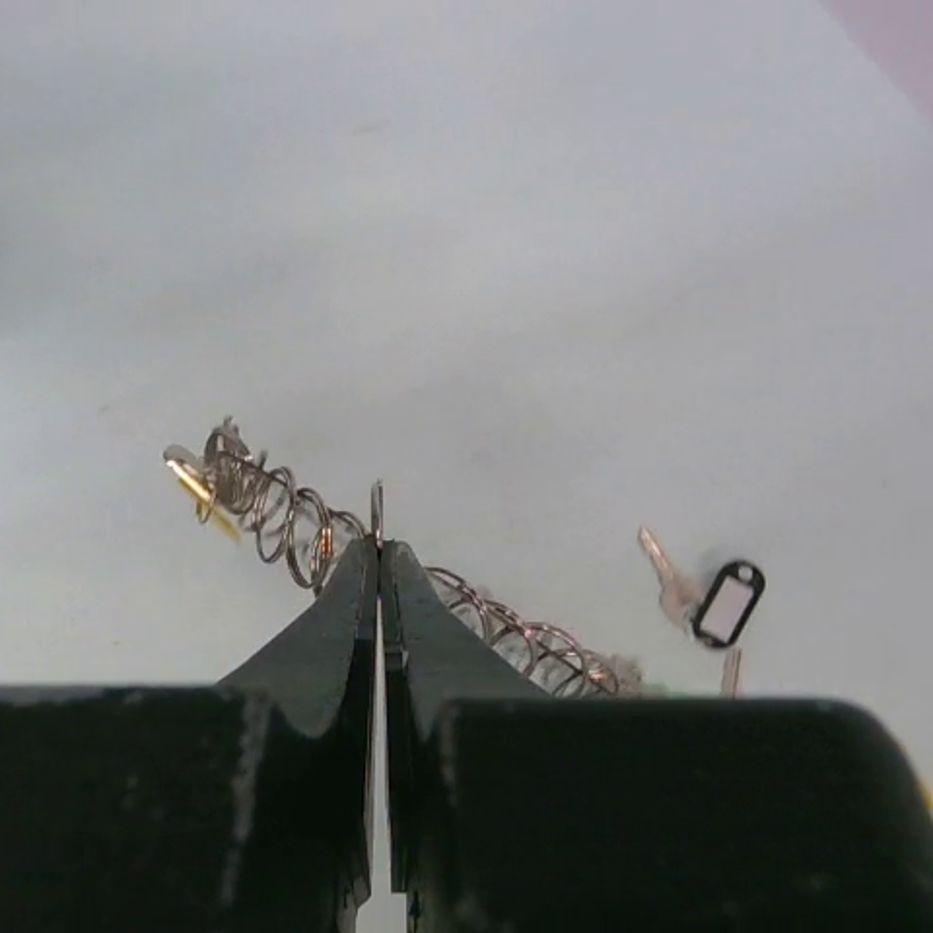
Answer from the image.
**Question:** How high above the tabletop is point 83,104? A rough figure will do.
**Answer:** 0 millimeters

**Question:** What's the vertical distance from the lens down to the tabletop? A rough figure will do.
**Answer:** 367 millimeters

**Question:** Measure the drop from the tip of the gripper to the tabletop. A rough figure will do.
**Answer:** 222 millimeters

